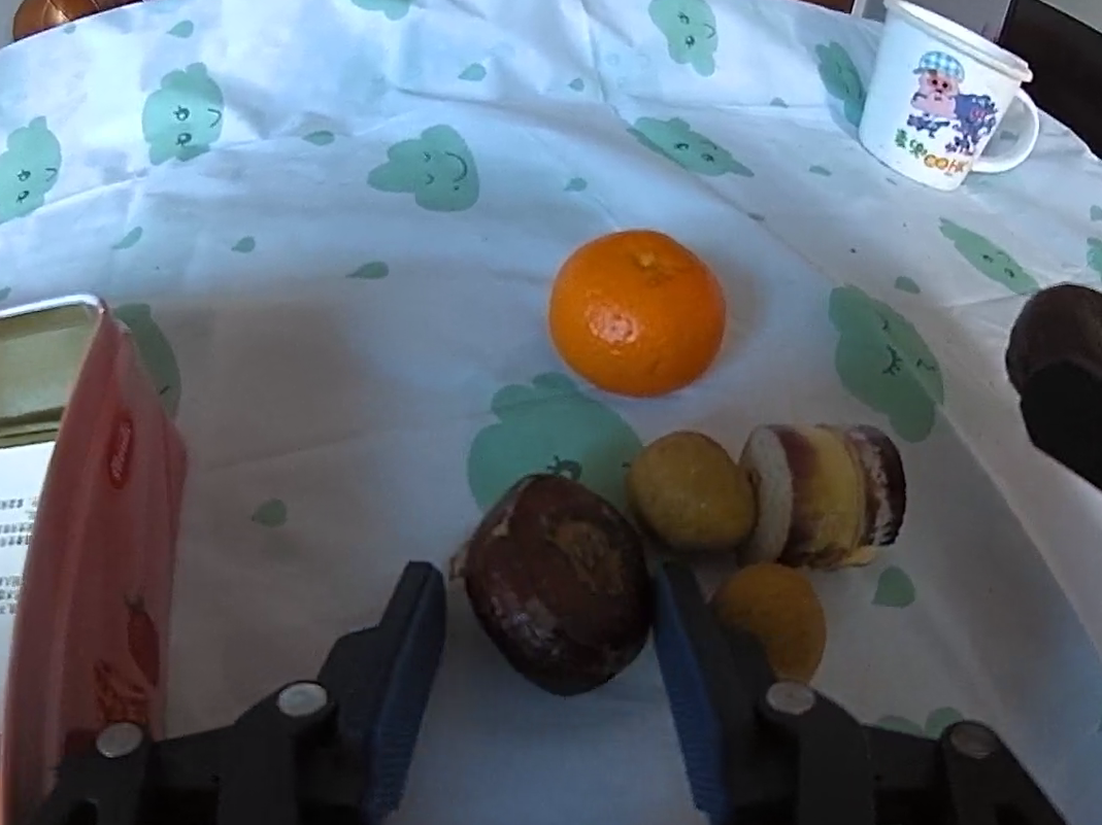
Question: Benchmarked against the glossy orange seen at (635, 314), is the printed white mug farther or closer from the viewer's standpoint?
A) closer
B) farther
Answer: B) farther

Question: Right or left: which way would the printed white mug need to move to be horizontally centred in the frame?
A) right
B) left
Answer: B) left

Question: For the printed white mug to reach the glossy orange seen at (635, 314), which vertical direction in the image does it need to move?
A) up
B) down
Answer: B) down

Question: Is the printed white mug found to the left or right of the glossy orange seen at (635, 314) in this wrist-cam image?
A) right
B) left
Answer: A) right

Question: is the glossy orange seen at (635, 314) too wide for a gripper opening of 22 mm?
A) No
B) Yes
Answer: B) Yes

